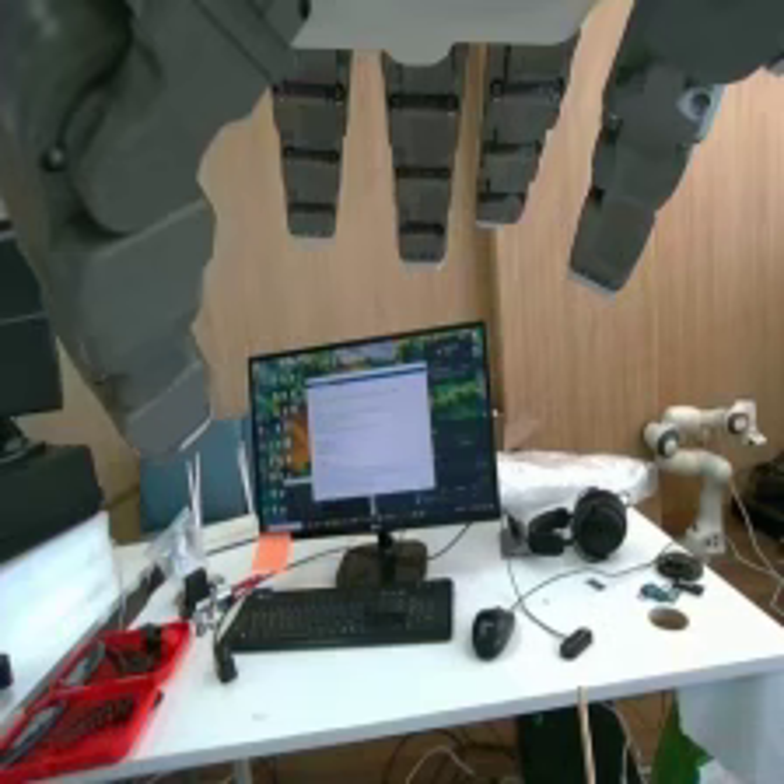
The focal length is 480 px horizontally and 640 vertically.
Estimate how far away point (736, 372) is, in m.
2.791
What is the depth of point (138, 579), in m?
1.282
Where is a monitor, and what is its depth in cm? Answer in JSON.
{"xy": [372, 432], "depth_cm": 107.8}
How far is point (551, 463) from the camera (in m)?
1.170
